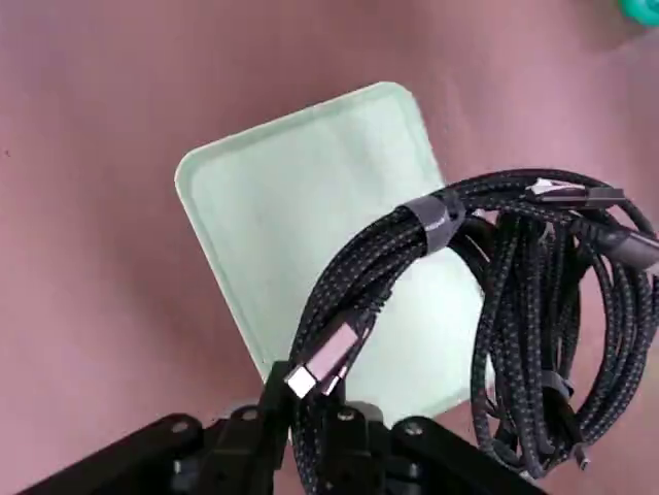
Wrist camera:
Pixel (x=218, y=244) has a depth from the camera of 0.416 metres.
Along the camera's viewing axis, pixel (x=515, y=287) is 0.171 metres out.
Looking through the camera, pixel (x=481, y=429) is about 0.172 metres away.
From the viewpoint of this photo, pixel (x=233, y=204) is 0.415 metres away.
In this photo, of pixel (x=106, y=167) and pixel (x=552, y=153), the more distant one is pixel (x=552, y=153).
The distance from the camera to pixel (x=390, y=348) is 0.467 metres.
